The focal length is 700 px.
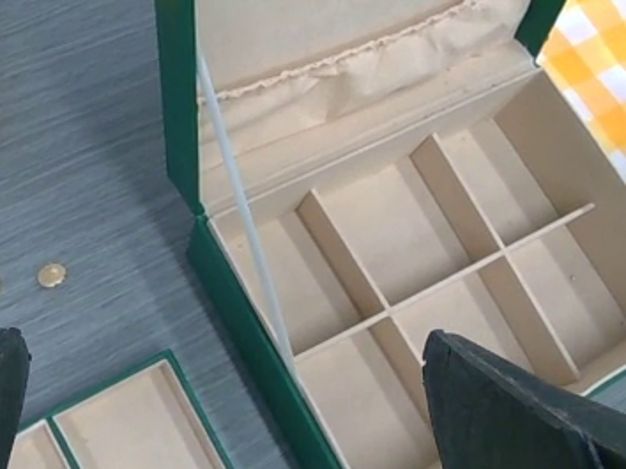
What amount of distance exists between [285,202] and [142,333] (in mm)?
105

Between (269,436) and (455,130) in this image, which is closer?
(269,436)

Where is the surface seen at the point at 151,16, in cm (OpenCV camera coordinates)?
(-10.3, -13.8, 43.6)

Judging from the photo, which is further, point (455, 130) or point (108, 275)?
point (455, 130)

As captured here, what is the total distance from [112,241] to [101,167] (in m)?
0.046

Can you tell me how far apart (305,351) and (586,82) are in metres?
0.280

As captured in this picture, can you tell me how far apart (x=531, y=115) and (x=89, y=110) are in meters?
0.267

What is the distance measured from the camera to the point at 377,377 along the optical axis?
1.272 ft

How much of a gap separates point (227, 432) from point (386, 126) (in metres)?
0.185

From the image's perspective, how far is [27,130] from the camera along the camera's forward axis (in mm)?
388

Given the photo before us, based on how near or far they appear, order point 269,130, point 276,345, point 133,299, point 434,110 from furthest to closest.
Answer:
point 434,110
point 133,299
point 269,130
point 276,345

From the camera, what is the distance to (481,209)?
16.06 inches

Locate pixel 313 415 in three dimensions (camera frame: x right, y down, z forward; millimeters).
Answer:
(0, 83, 318)

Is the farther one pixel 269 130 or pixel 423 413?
pixel 423 413

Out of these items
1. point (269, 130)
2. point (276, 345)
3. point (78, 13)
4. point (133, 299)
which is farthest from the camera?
point (78, 13)

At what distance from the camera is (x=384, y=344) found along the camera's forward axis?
15.21 inches

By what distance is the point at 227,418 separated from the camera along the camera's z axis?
1.193ft

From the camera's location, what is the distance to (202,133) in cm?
30.5

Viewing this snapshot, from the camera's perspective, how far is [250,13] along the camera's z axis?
28.1 cm

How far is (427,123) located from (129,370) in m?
0.210

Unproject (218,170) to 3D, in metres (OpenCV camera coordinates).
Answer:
(-0.046, -0.031, 0.335)

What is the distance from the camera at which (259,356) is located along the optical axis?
34.8 centimetres

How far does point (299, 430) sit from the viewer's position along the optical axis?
0.338 m
